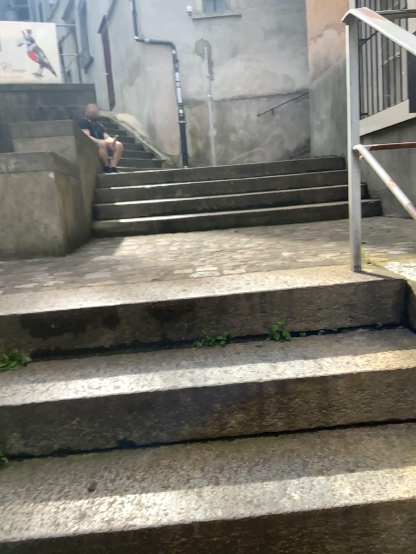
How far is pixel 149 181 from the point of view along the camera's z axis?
4867 millimetres

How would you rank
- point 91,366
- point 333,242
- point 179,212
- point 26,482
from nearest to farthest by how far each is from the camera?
point 26,482
point 91,366
point 333,242
point 179,212

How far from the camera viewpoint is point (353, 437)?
1276 mm

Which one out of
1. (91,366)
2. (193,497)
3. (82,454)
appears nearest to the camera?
(193,497)

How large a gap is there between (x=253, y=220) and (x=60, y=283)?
2.62 meters

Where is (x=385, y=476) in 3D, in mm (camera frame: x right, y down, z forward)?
(423, 487, 1102)

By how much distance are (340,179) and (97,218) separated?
246 cm

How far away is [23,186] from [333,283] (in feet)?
7.08

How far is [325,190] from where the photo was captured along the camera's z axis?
461 cm

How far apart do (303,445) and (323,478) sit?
15 centimetres

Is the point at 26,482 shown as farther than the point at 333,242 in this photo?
No

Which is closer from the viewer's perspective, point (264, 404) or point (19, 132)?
point (264, 404)

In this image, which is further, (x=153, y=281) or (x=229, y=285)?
(x=153, y=281)

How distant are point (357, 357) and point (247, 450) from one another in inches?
16.7

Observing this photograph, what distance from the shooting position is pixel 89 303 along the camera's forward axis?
1547mm

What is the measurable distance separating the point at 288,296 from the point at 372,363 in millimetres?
372

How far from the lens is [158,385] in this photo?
1.28 m

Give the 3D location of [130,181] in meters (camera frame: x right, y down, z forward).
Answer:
(-0.80, -0.93, 4.85)

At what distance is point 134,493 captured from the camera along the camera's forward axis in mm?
1105

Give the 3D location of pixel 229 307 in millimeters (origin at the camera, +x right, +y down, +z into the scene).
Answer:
(77, 123, 1577)

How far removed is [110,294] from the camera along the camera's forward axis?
1.66 metres

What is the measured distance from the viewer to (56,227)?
296cm

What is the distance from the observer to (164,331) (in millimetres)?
1583
